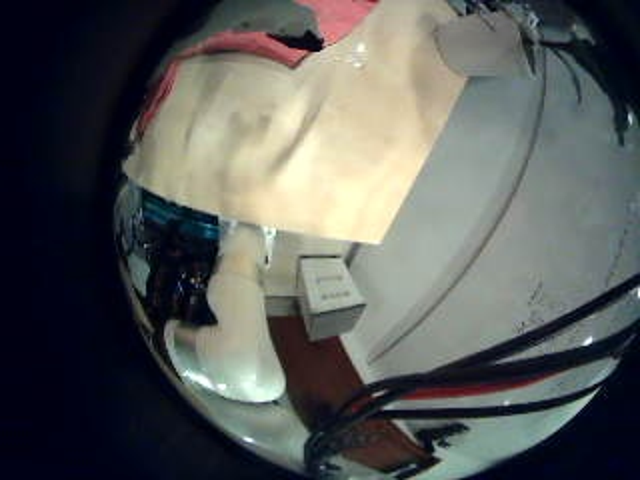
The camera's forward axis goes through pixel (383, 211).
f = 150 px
Straight-line distance, pixel (365,179) to pixel (383,253): 0.801 m.
The depth of pixel (375,179) is 0.334 m.
Measured from the camera, pixel (365,179) is 0.322 m away.
